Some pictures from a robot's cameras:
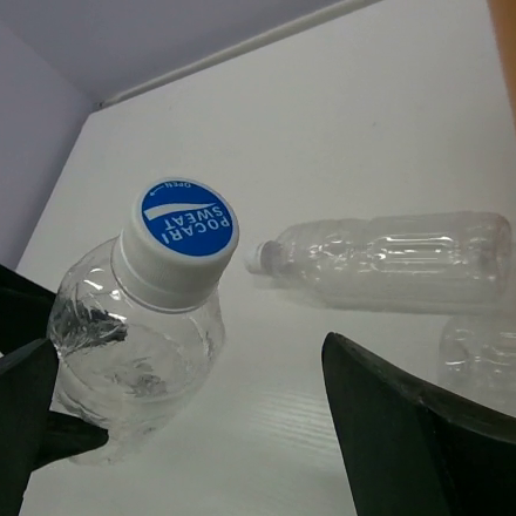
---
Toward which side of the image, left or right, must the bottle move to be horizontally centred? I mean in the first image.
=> Left.
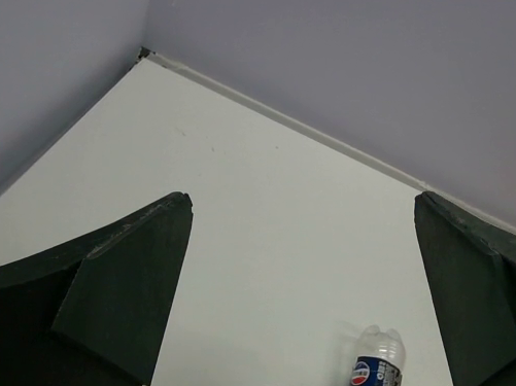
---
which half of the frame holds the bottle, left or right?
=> Right.
